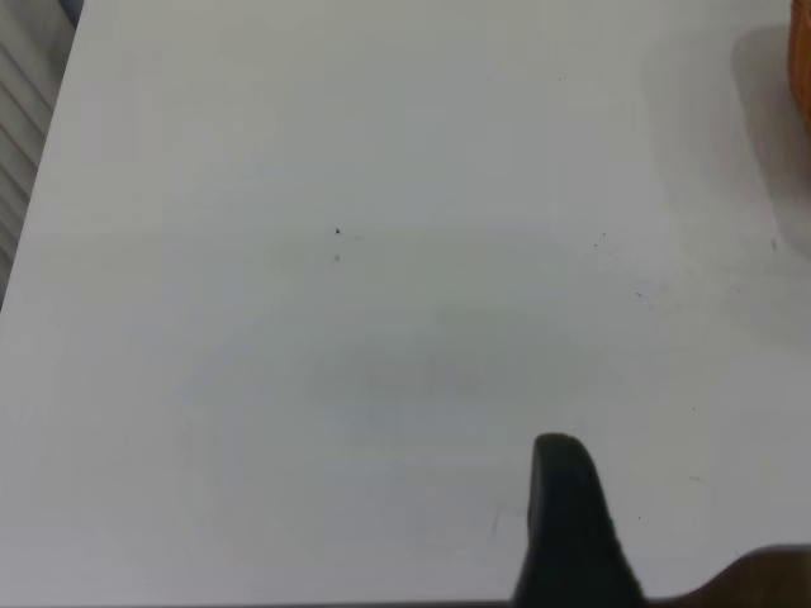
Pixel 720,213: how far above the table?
0 millimeters

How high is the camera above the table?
423 millimeters

